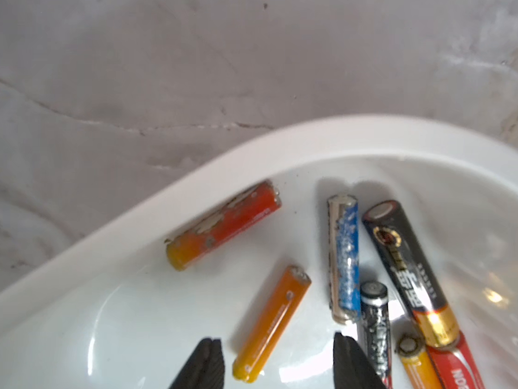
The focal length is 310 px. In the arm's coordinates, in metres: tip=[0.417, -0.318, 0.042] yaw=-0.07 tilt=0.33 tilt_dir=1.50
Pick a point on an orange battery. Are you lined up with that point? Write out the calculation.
Orange battery: at (292, 285)
Going straight down, the gripper lands at: (280, 309)
Error right in the picture ≈ 0.005 m
Error up in the picture ≈ 0.008 m
Picture right, in the arm's axes = (cos(yaw), sin(yaw)) = (cos(-0.07), sin(-0.07)) = (0.998, -0.070)
Picture up, in the arm's axes = (-sin(yaw), cos(yaw)) = (0.070, 0.998)
Move = error right * picture right + error up * picture up = 0.005 * (0.998, -0.070) + 0.008 * (0.070, 0.998) = (0.006, 0.008) m
New position = tip + move = (0.417, -0.318) + (0.006, 0.008) = (0.423, -0.310) m
Length of the move = sqrt(0.006^2 + 0.008^2) = 0.010 m
Lined up (within 0.02 m)? 0.010 < 0.02, so yes
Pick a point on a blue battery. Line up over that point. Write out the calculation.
Blue battery: at (342, 204)
Going straight down, the gripper lands at: (280, 309)
Error right in the picture ≈ 0.022 m
Error up in the picture ≈ 0.039 m
Picture right, in the arm's axes = (cos(yaw), sin(yaw)) = (cos(-0.07), sin(-0.07)) = (0.998, -0.070)
Picture up, in the arm's axes = (-sin(yaw), cos(yaw)) = (0.070, 0.998)
Move = error right * picture right + error up * picture up = 0.022 * (0.998, -0.070) + 0.039 * (0.070, 0.998) = (0.025, 0.037) m
New position = tip + move = (0.417, -0.318) + (0.025, 0.037) = (0.442, -0.281) m
Length of the move = sqrt(0.025^2 + 0.037^2) = 0.045 m
Lined up already (within 0.02 m)? 0.045 >= 0.02, so no
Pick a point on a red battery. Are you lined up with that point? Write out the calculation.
Red battery: at (453, 360)
Going straight down, the gripper lands at: (280, 309)
Error right in the picture ≈ 0.063 m
Error up in the picture ≈ -0.015 m
Picture right, in the arm's axes = (cos(yaw), sin(yaw)) = (cos(-0.07), sin(-0.07)) = (0.998, -0.070)
Picture up, in the arm's axes = (-sin(yaw), cos(yaw)) = (0.070, 0.998)
Move = error right * picture right + error up * picture up = 0.063 * (0.998, -0.070) + (-0.015) * (0.070, 0.998) = (0.062, -0.019) m
New position = tip + move = (0.417, -0.318) + (0.062, -0.019) = (0.479, -0.337) m
Length of the move = sqrt(0.062^2 + (-0.019)^2) = 0.065 m
Lined up (within 0.02 m)? 0.065 >= 0.02, so no
